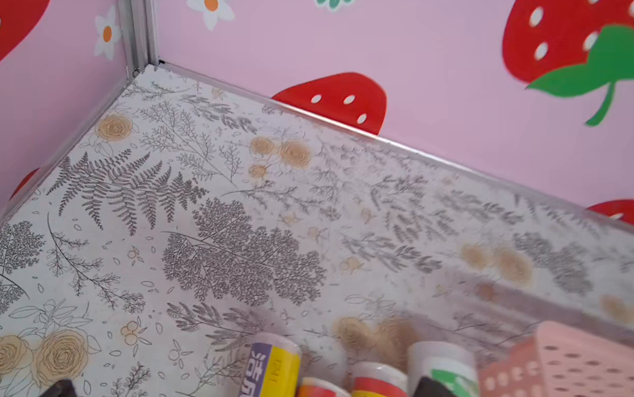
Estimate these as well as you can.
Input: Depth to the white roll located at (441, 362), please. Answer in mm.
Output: about 275 millimetres
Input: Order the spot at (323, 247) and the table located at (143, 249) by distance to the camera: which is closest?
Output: the table located at (143, 249)
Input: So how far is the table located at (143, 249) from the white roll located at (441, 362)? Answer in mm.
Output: about 255 millimetres
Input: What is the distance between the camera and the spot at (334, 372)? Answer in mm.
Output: about 289 millimetres
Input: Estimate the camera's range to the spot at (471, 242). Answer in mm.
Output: about 402 millimetres
